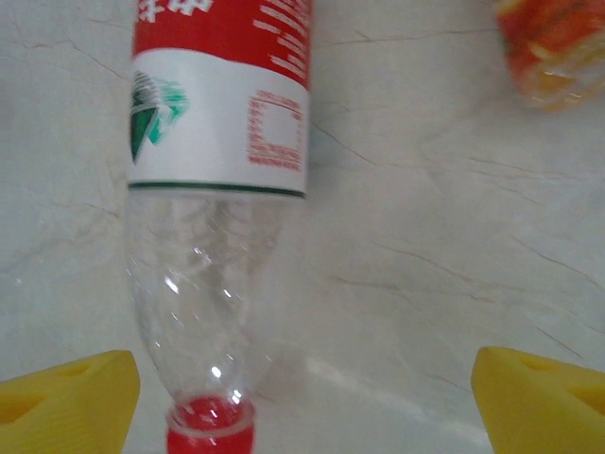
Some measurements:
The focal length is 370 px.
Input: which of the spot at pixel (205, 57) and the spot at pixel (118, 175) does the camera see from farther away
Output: The spot at pixel (118, 175)
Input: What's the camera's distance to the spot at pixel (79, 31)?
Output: 20.1 centimetres
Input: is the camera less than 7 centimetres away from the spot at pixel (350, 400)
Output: No
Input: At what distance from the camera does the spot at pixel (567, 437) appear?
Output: 6.2 centimetres
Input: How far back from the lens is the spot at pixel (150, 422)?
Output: 18.7 centimetres
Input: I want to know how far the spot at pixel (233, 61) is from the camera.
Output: 10.6 centimetres
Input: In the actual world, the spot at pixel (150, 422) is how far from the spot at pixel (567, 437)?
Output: 18.5 centimetres
